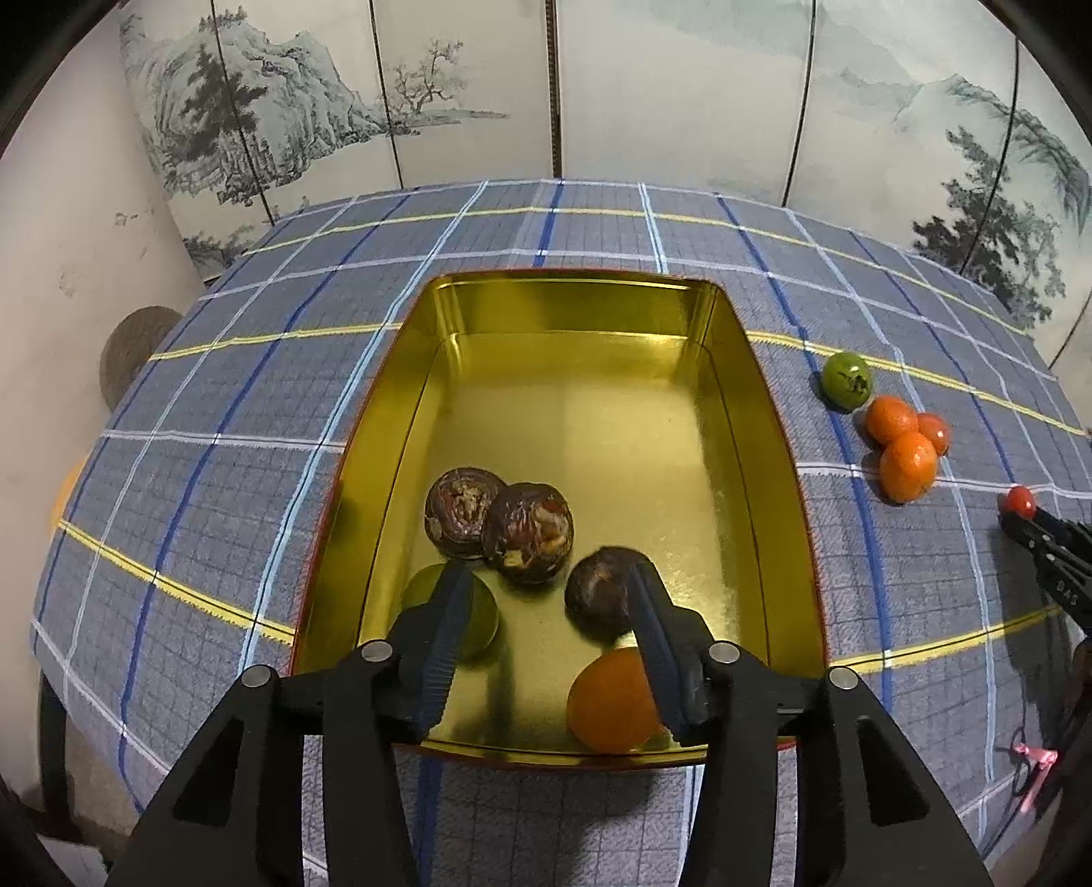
Operator: Looking at the brown fruit at (529, 518), how wide is it?
[A] 3 cm
[B] 7 cm
[C] 34 cm
[D] 16 cm
Robot: [A]
Operator: How far from the camera would you say the green fruit at (847, 376) is?
[A] 20 cm
[B] 31 cm
[C] 13 cm
Robot: [A]
